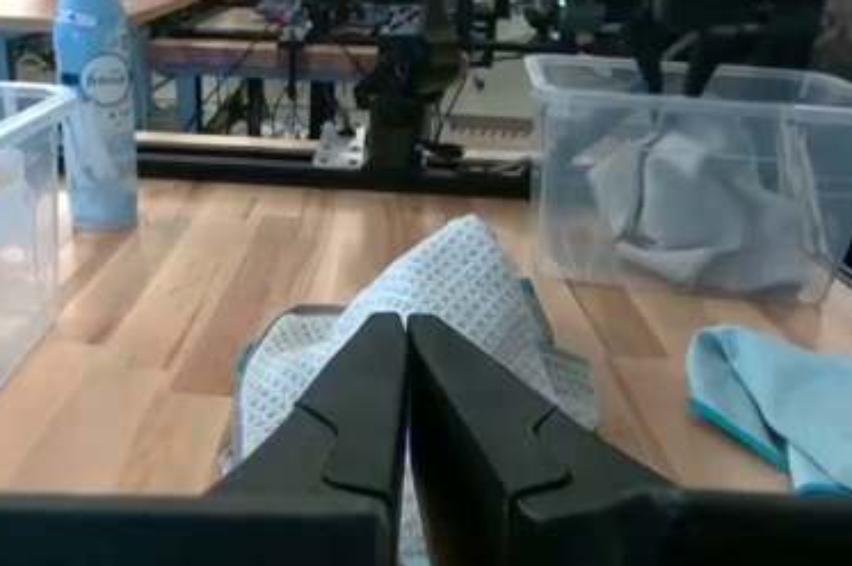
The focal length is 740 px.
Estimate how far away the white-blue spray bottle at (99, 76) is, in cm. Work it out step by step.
True size ≈ 5.5 cm
Opposite edges: (60, 79), (131, 75)
Apparent size = √((131 − 60)² + (79 − 75)²) = 71 px
Distance from the camera = focal length × true size / apparent size = 740 × 5.5 / 71 = 57.3 cm
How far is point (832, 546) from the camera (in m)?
0.035
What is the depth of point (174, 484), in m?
0.347
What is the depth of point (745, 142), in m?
0.510
